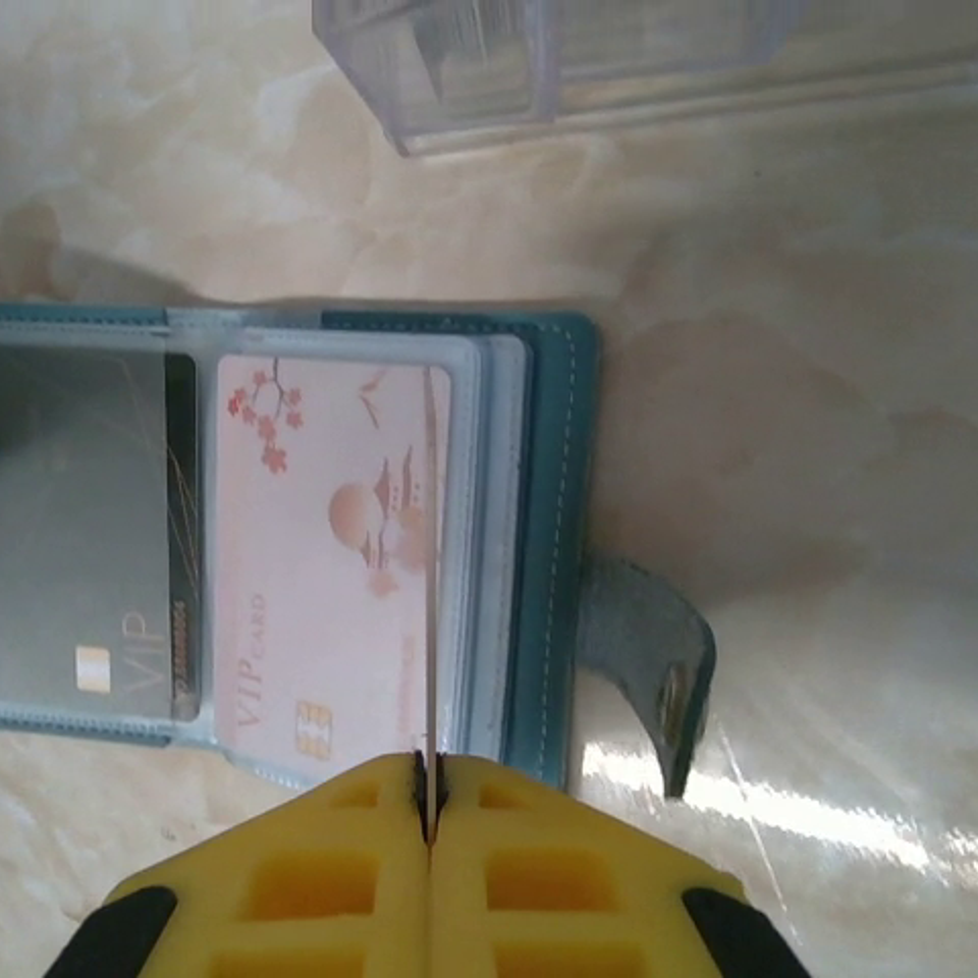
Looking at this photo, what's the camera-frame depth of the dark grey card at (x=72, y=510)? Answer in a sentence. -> The estimated depth of the dark grey card at (x=72, y=510) from the camera is 184 mm.
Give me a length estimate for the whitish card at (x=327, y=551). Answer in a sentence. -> The estimated length of the whitish card at (x=327, y=551) is 87 mm.
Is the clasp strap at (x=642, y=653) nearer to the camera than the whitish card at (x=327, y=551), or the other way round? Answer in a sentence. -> Of the whitish card at (x=327, y=551) and the clasp strap at (x=642, y=653), the lower depth value goes to the clasp strap.
